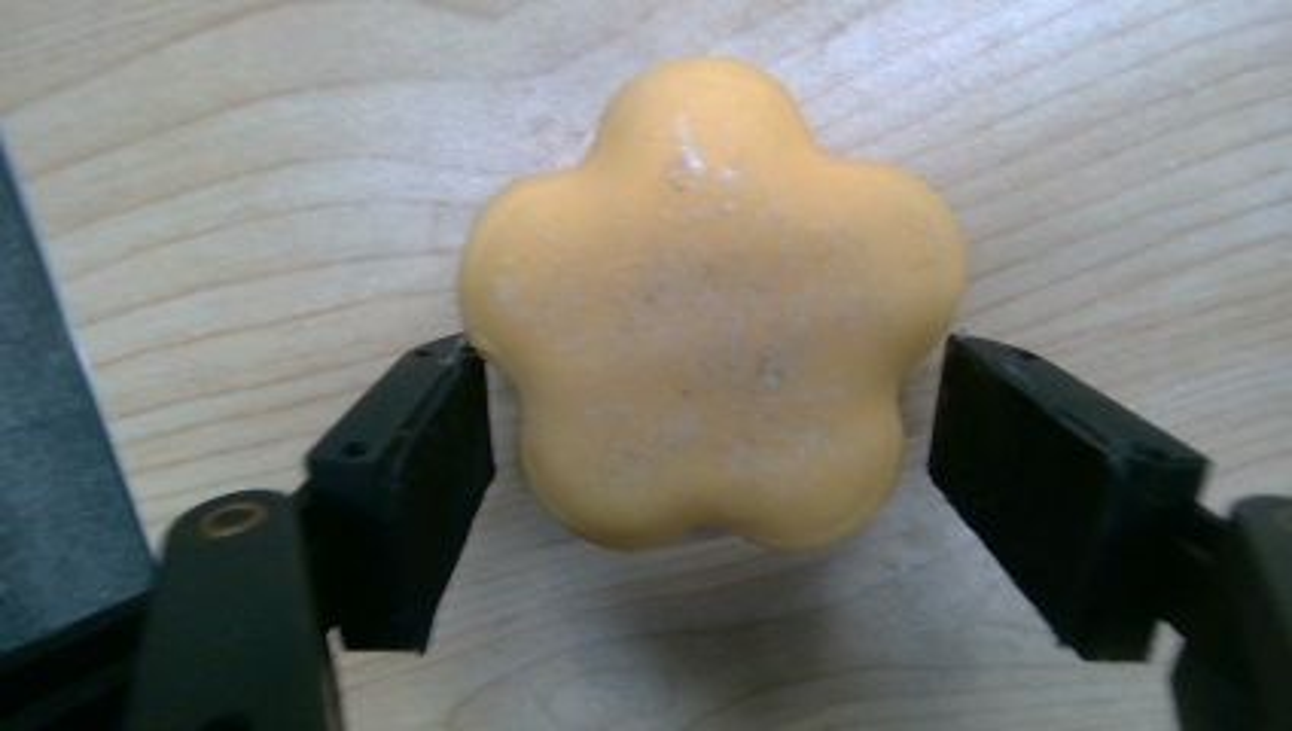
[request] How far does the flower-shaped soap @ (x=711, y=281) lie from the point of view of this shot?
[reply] The flower-shaped soap @ (x=711, y=281) is at a depth of 7.1 cm.
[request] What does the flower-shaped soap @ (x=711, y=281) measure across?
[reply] The flower-shaped soap @ (x=711, y=281) measures 5.6 cm across.
